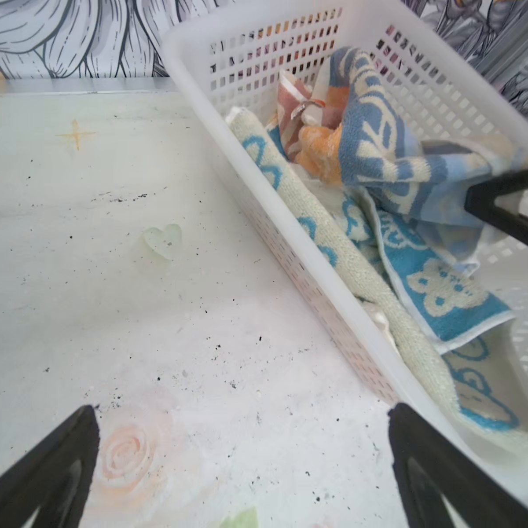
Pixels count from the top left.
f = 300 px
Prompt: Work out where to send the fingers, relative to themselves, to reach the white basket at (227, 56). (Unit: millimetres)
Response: 12 left / 116 up / 237 forward

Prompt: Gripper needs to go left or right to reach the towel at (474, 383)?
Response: right

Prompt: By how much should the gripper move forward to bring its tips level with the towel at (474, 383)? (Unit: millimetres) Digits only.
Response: 77

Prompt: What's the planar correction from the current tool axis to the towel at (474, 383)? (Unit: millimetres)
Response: 153 right / 72 down

